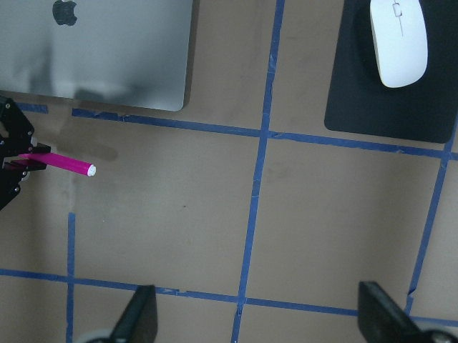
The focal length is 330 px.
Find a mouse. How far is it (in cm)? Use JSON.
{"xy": [398, 25], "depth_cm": 37.8}
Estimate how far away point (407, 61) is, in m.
0.389
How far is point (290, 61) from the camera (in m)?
0.411
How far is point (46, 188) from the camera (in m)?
0.450
